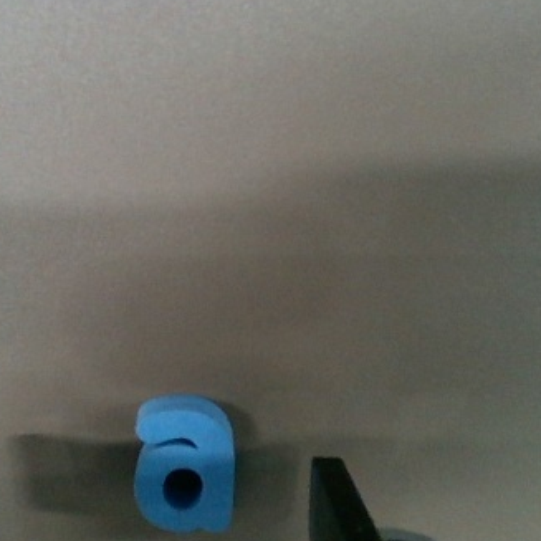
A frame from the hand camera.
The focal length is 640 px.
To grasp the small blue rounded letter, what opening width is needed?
23 millimeters
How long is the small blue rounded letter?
33 millimeters
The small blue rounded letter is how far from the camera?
147 millimeters
